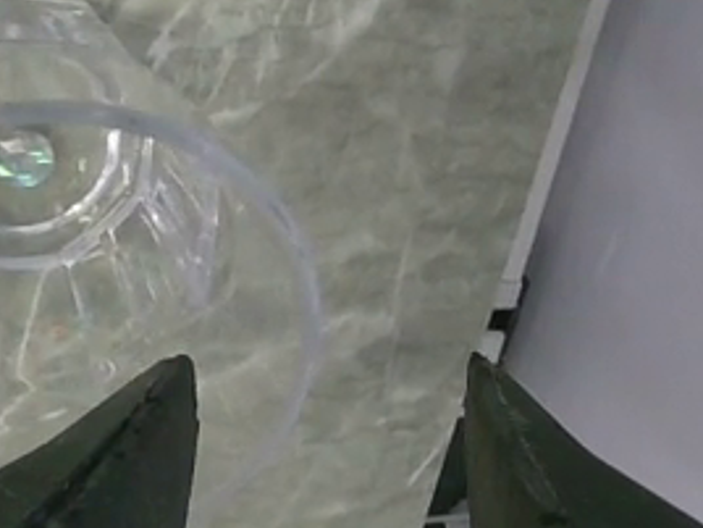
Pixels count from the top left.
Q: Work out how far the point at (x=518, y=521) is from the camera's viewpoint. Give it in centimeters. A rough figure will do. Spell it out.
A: nine centimetres
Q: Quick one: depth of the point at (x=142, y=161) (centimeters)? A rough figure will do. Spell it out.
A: twenty-three centimetres
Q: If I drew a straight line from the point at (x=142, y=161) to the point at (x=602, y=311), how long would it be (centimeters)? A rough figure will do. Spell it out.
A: fourteen centimetres
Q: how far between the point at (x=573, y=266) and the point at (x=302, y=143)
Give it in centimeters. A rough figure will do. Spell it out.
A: ten centimetres
